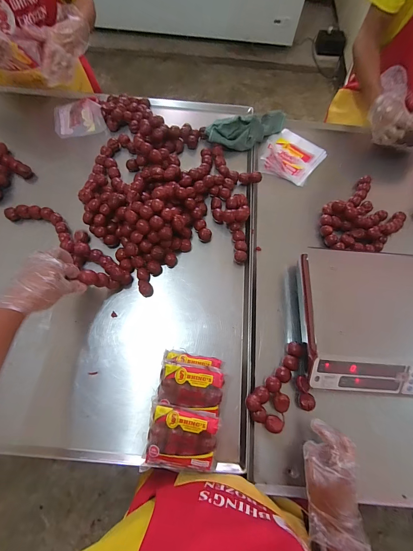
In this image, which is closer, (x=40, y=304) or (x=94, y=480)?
(x=40, y=304)

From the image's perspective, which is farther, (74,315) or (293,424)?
(74,315)

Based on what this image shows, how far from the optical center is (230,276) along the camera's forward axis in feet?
2.384

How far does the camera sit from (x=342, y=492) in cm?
47.2

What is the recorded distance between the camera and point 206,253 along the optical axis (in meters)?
0.747

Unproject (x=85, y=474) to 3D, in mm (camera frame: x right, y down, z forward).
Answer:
(-559, 923, 1213)

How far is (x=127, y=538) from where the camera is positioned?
26.8 centimetres

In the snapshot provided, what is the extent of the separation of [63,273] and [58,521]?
1.269m

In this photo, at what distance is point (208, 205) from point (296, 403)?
0.582m

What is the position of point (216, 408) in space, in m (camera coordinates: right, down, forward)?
(0.022, 0.276, 0.545)

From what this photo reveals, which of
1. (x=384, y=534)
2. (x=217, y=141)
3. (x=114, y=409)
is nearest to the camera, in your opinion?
(x=114, y=409)

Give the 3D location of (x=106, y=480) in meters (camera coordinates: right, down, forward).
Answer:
(-0.467, 0.961, 1.227)

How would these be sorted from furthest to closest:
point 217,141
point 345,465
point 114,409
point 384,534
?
point 384,534 > point 217,141 > point 114,409 > point 345,465

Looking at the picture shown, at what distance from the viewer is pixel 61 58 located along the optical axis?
30.95 inches

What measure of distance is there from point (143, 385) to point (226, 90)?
8.030 ft

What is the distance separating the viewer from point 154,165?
2.515 ft

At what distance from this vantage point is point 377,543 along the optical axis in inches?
47.28

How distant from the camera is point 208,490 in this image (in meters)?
0.371

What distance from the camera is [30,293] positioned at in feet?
1.559

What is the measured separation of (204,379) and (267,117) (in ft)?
2.772

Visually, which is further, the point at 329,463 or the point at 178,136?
the point at 178,136

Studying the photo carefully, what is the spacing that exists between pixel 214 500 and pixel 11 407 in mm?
460

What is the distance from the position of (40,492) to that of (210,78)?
119.62 inches
